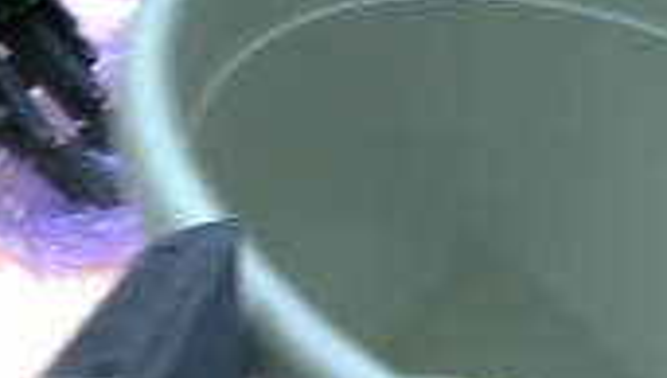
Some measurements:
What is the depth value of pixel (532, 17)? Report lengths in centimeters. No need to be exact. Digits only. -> 25
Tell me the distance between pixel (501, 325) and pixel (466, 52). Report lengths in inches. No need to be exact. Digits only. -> 4
